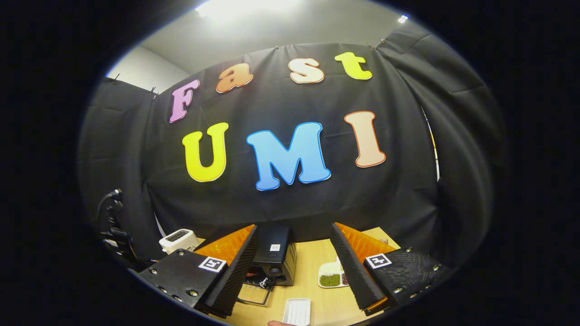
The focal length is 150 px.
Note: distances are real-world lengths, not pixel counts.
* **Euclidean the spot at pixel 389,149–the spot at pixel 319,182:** 38.0 cm.
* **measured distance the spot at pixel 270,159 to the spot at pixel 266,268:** 46.8 cm.
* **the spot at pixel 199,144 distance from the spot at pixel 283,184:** 48.8 cm.
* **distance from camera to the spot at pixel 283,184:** 60.6 cm.
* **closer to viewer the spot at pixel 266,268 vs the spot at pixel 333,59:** The spot at pixel 266,268.
